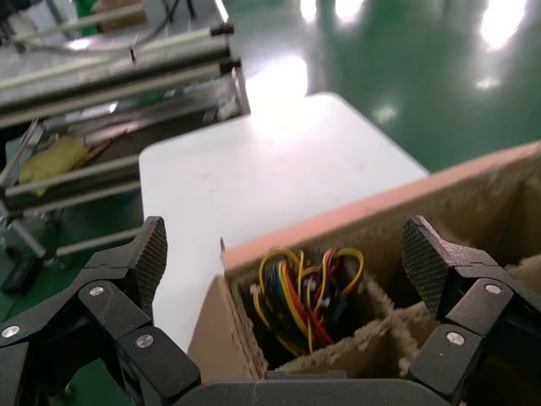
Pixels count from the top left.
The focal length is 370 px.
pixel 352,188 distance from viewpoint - 30 inches
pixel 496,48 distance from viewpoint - 101 inches
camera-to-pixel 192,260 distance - 27 inches
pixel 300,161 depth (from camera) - 33 inches
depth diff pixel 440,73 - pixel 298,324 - 87 inches
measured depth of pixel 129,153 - 64 inches
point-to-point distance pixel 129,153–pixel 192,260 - 43 inches
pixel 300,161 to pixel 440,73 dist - 82 inches
